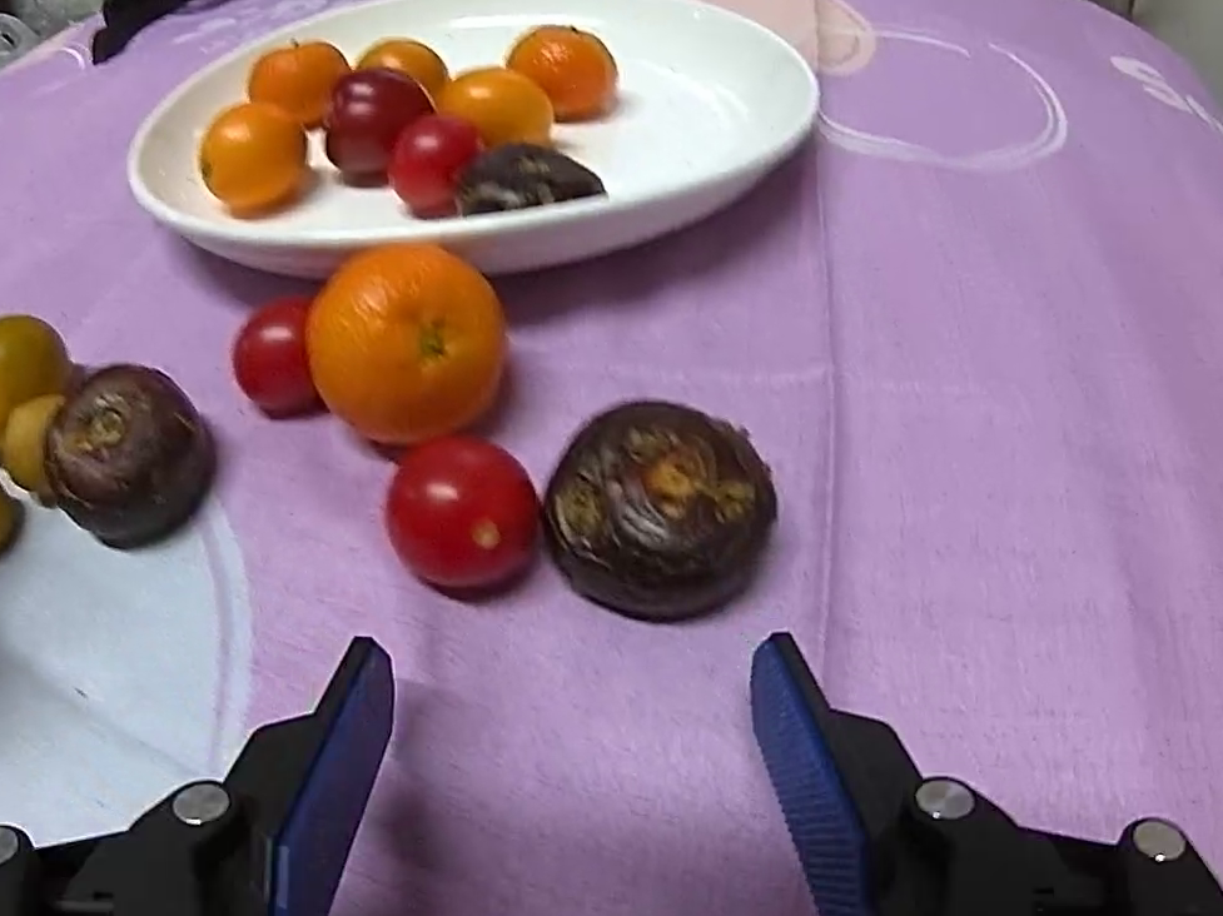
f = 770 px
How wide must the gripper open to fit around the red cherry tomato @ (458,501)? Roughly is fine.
Approximately 1 inch

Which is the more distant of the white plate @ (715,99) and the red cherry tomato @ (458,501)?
The white plate

